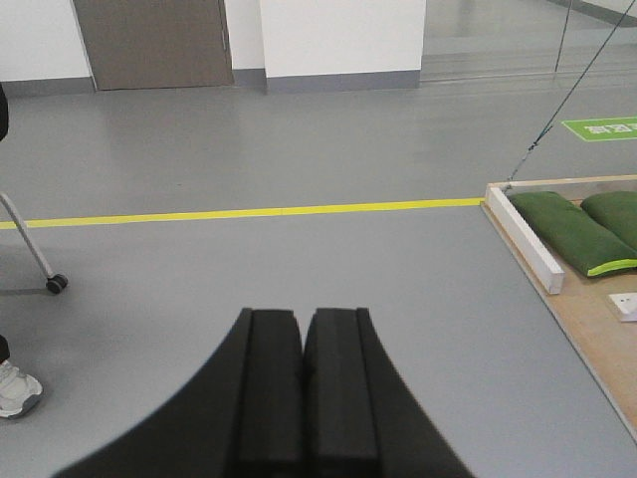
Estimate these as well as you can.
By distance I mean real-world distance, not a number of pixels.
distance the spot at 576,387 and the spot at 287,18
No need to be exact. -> 2.5 metres
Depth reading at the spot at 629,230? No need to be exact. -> 1.5 metres
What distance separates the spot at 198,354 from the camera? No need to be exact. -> 1.3 metres
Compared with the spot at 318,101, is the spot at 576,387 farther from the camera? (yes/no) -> No
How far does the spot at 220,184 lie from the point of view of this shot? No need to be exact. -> 2.1 metres
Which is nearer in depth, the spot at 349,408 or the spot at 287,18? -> The spot at 349,408
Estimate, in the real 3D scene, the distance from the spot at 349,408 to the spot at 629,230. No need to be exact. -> 1.7 metres
